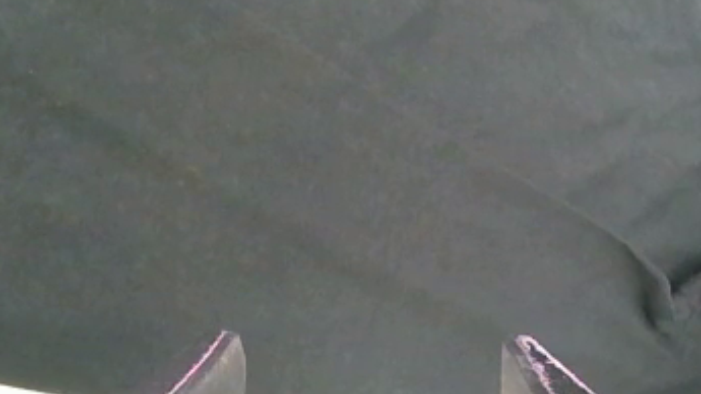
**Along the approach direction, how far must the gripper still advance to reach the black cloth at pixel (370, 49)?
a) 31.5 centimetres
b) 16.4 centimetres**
b) 16.4 centimetres

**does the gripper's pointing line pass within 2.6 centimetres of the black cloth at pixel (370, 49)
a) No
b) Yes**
a) No

